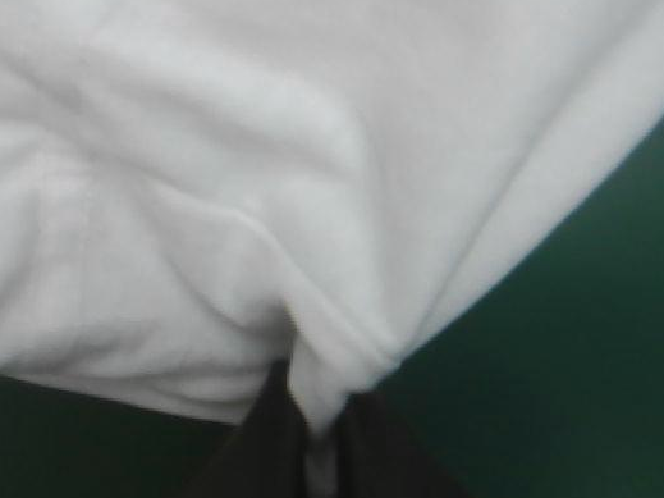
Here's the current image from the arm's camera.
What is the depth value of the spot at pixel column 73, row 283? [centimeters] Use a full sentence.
The spot at pixel column 73, row 283 has a depth from the camera of 10.6cm.
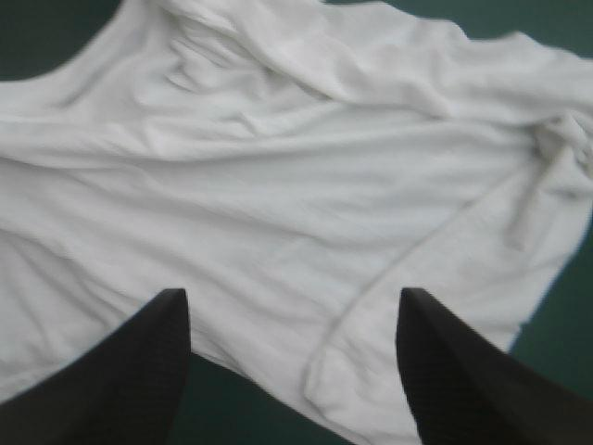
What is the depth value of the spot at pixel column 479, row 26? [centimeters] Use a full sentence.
The spot at pixel column 479, row 26 has a depth from the camera of 33.2cm.
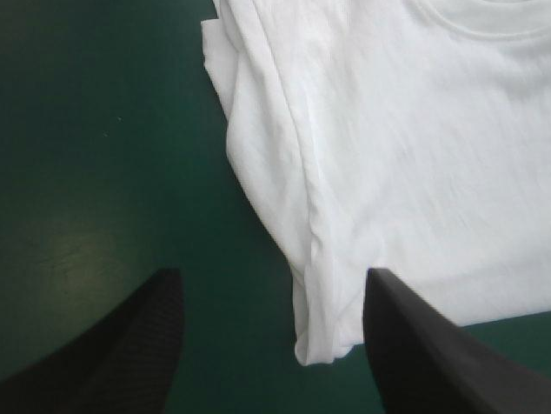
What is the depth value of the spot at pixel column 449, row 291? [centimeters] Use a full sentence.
The spot at pixel column 449, row 291 has a depth from the camera of 28.0cm.
